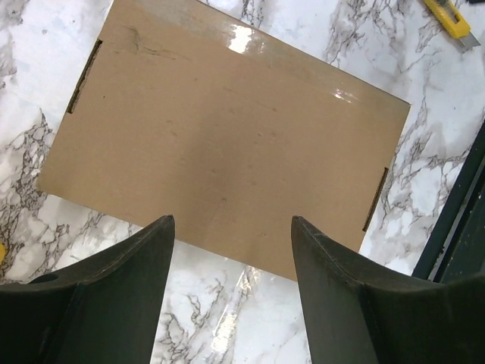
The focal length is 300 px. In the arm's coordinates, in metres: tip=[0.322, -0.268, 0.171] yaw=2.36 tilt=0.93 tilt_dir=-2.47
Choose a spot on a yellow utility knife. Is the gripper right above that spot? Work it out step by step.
Yellow utility knife: at (449, 15)
Where the gripper would land: (220, 214)
Gap right in the picture ~ 0.261 m
Gap up in the picture ~ 0.218 m
Picture right, in the arm's axes = (cos(yaw), sin(yaw)) = (cos(2.36), sin(2.36)) = (-0.710, 0.704)
Picture up, in the arm's axes = (-sin(yaw), cos(yaw)) = (-0.704, -0.710)
Move = gap right * picture right + gap up * picture up = 0.261 * (-0.710, 0.704) + 0.218 * (-0.704, -0.710) = (-0.339, 0.029) m
New position = tip + move = (0.322, -0.268) + (-0.339, 0.029) = (-0.017, -0.239) m
Distance to move = sqrt((-0.339)**2 + 0.029**2) = 0.340 m
Lined up (within 0.02 m)? 0.340 >= 0.02, so no
